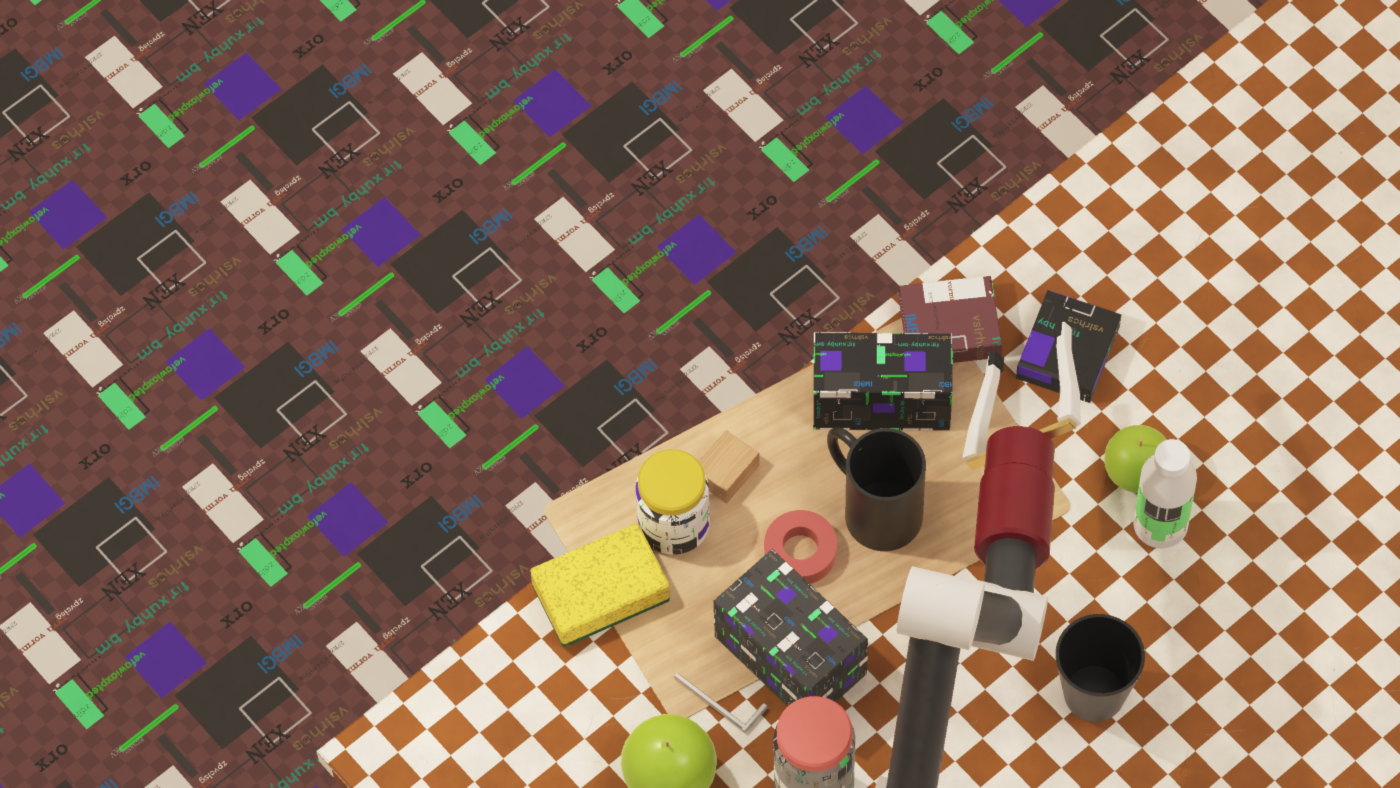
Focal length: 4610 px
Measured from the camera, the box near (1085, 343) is 4.16 m away.
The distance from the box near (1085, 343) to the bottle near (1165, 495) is 0.21 m.
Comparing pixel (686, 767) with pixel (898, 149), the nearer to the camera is pixel (686, 767).
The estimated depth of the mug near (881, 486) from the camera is 4.12 m.
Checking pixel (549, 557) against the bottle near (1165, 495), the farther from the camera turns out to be pixel (549, 557).
